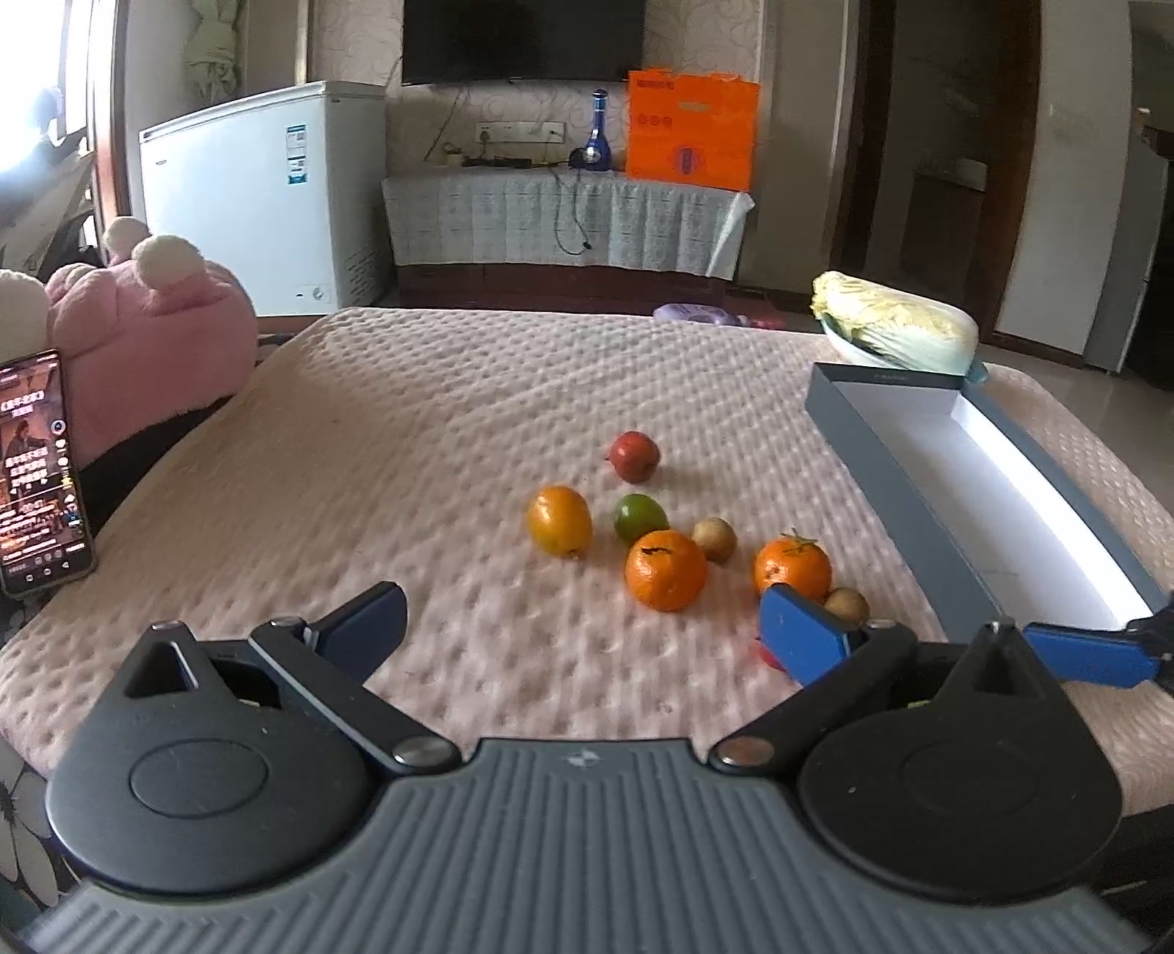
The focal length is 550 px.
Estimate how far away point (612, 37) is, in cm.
159.2
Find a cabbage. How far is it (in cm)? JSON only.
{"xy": [919, 332], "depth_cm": 48.6}
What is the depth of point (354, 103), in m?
1.453
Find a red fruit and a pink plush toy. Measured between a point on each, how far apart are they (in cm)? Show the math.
Red fruit: at (633, 455), depth ~ 33.6 cm
Pink plush toy: at (152, 336), depth ~ 30.4 cm
Offset in the image plane ~ 36.1 cm
Depth offset = 33.6 - 30.4 = 3.2 cm
Straight-line distance = sqrt(offset in the image plane**2 + depth offset**2) = sqrt(36.1**2 + 3.2**2) = 36.2 cm
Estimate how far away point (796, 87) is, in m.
1.677
